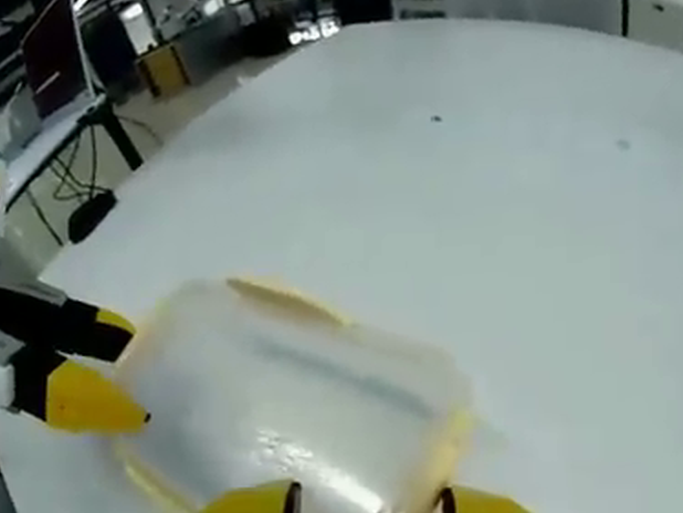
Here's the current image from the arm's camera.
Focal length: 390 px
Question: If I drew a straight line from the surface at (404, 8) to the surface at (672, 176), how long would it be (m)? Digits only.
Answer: 2.266

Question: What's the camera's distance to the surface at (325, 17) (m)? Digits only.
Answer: 4.292

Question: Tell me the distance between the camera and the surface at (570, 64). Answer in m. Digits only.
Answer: 0.485

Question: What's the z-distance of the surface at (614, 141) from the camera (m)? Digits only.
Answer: 0.322

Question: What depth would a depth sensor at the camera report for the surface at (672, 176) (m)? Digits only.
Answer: 0.269

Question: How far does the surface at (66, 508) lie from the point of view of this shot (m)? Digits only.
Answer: 0.203

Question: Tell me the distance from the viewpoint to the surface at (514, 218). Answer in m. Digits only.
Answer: 0.279

